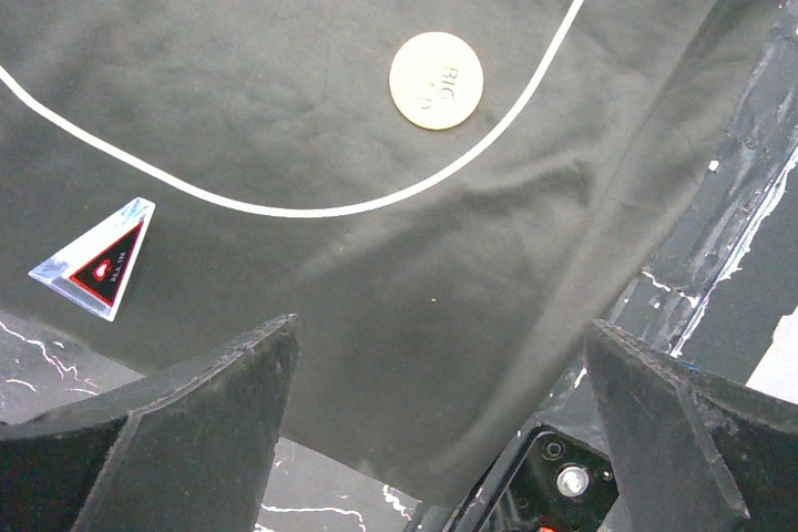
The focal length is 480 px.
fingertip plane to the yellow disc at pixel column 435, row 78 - 16.5 cm
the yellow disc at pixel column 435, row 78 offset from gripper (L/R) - left 0.5 cm
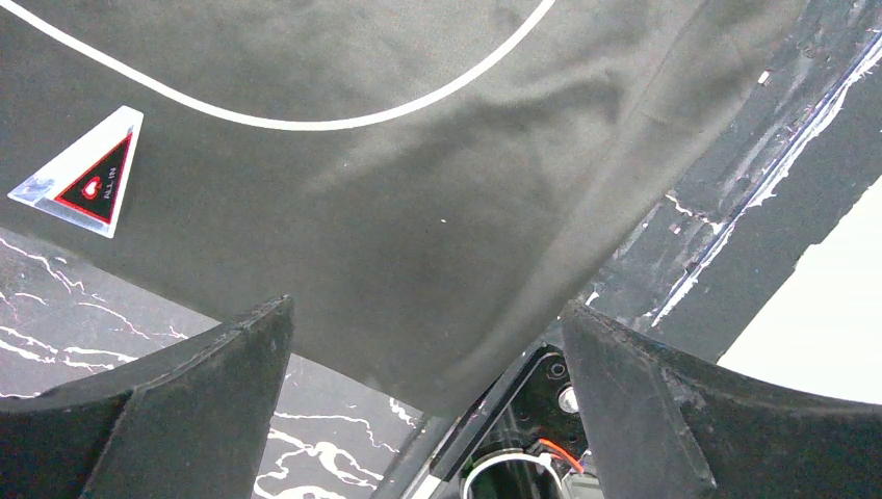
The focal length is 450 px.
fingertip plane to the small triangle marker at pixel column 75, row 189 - 6.6 cm
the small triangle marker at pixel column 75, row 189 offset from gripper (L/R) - left 15.6 cm
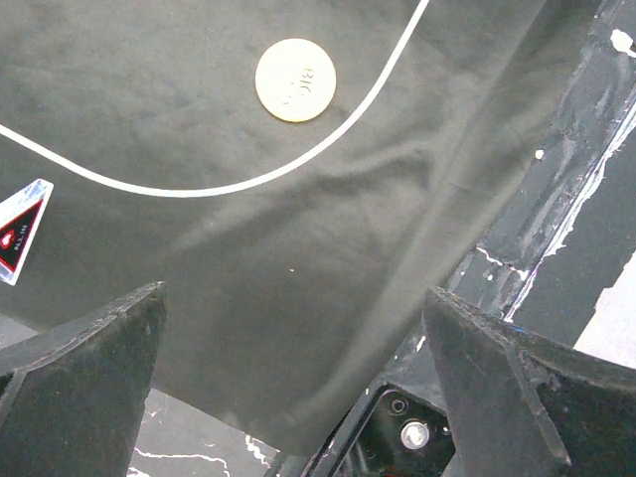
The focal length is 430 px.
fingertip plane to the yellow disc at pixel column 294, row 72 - 17.4 cm
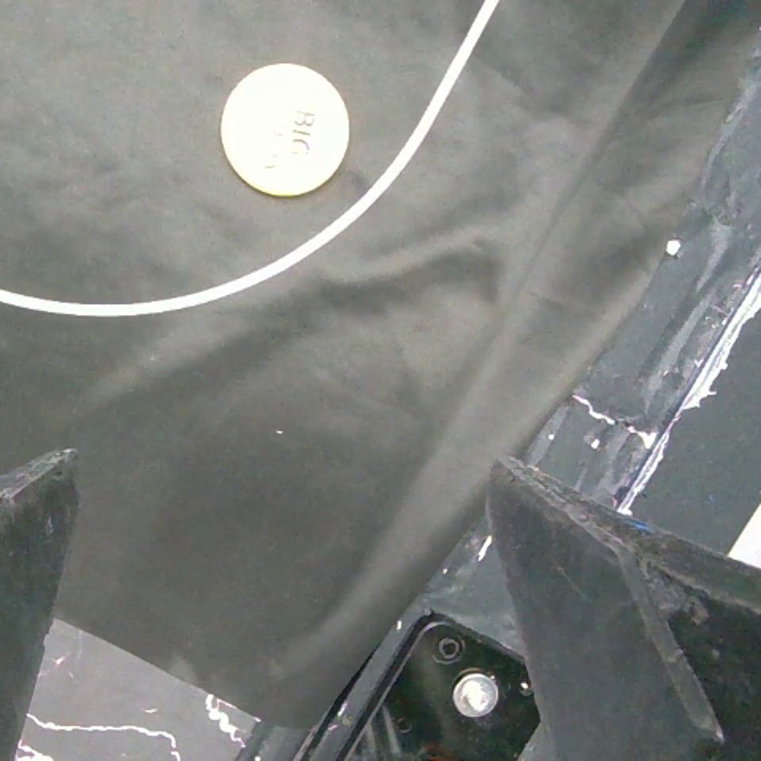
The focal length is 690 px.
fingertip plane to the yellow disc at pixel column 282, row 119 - 17.4 cm
